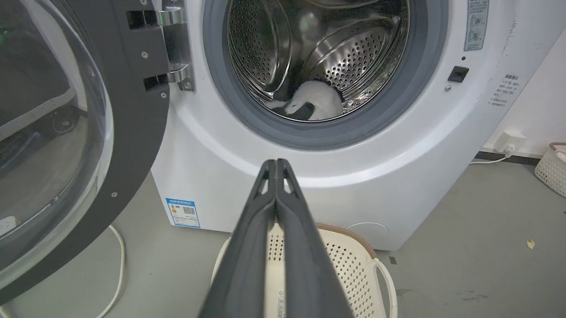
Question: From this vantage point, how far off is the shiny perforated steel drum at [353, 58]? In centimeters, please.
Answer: About 67.1 cm.

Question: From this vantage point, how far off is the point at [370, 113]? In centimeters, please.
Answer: About 40.3 cm.

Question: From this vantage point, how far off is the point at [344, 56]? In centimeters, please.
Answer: About 67.4 cm.

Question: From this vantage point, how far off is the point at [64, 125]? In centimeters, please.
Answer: About 24.0 cm.

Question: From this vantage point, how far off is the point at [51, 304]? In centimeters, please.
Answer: About 44.7 cm.

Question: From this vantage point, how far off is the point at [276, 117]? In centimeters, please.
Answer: About 47.4 cm.

